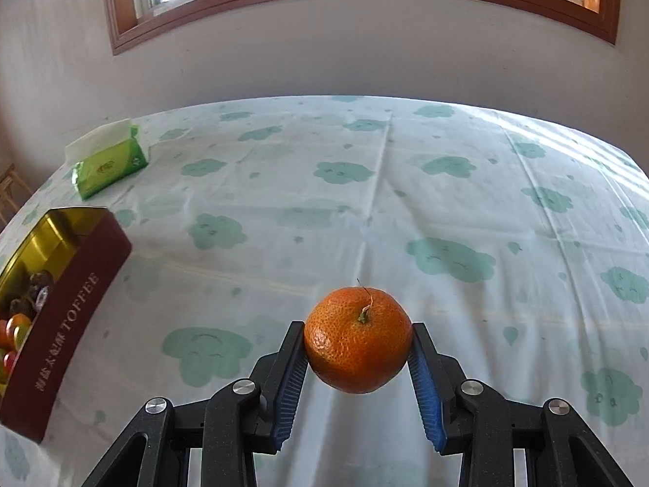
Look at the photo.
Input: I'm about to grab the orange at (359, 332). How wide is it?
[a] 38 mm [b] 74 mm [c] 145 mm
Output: [a]
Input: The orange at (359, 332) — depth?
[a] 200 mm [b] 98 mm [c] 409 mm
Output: [b]
